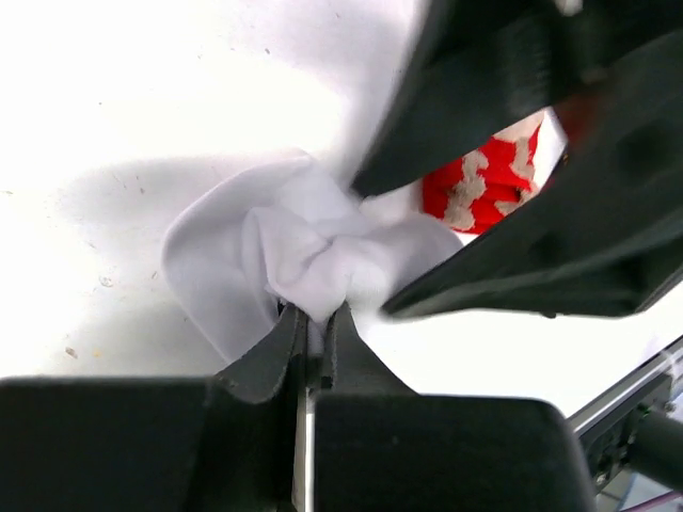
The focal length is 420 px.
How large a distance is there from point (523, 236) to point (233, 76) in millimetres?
109

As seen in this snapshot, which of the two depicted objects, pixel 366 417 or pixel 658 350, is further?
pixel 658 350

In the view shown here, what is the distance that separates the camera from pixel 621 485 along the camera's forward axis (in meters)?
0.439

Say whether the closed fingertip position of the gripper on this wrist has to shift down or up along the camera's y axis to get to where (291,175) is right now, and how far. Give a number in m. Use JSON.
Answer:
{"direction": "up", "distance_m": 0.049}

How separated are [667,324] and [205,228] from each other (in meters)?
0.522

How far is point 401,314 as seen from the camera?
143 millimetres

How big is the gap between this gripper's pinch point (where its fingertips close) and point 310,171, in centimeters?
5.3

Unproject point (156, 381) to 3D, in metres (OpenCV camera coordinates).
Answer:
(-0.015, 0.010, 0.034)

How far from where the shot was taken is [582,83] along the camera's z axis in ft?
0.354

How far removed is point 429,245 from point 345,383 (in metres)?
0.094

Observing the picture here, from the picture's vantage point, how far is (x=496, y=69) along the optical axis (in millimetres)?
128

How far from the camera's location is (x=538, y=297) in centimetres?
13.1

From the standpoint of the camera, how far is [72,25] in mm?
116

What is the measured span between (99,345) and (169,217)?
47 mm

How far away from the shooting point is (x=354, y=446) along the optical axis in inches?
1.21

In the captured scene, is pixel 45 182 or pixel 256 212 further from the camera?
pixel 256 212

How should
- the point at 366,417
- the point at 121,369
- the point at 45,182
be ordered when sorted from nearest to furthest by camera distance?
the point at 366,417 → the point at 45,182 → the point at 121,369

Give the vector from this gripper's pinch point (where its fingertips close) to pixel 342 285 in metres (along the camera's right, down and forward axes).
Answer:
(0.007, -0.009, -0.013)

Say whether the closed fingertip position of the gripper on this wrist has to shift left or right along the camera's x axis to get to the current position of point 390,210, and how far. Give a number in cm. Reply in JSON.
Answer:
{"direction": "right", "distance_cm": 2.9}

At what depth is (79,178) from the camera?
0.123 meters

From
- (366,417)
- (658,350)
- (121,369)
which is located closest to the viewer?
(366,417)

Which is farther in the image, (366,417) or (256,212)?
(256,212)

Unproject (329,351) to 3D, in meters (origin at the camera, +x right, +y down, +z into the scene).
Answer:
(-0.002, 0.021, 0.096)

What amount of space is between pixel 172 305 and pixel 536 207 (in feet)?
0.389

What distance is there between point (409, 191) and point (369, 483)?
0.180 meters

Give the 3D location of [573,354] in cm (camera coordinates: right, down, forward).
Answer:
(18.9, 7.7, 33.4)

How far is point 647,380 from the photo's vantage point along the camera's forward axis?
0.438 m
